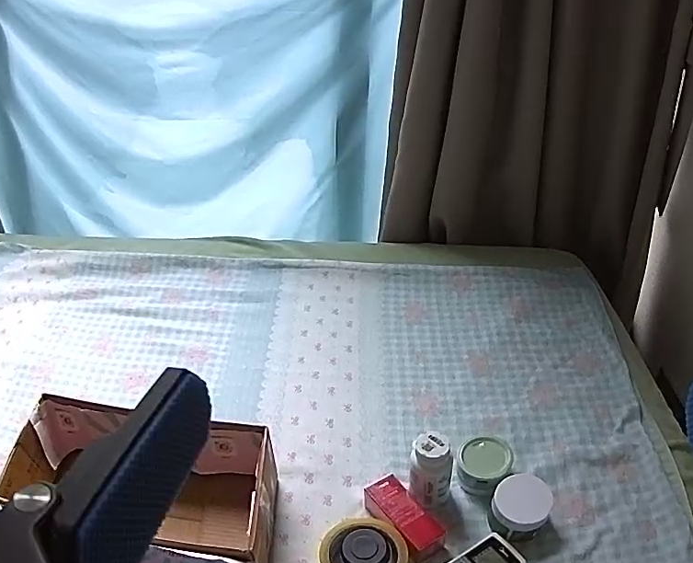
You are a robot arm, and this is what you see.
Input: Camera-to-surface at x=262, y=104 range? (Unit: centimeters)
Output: Roughly 118.4 cm
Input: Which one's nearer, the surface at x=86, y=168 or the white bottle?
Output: The white bottle
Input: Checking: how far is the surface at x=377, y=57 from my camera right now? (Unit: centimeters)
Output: Roughly 111.5 cm
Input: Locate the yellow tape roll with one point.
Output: x=362, y=558
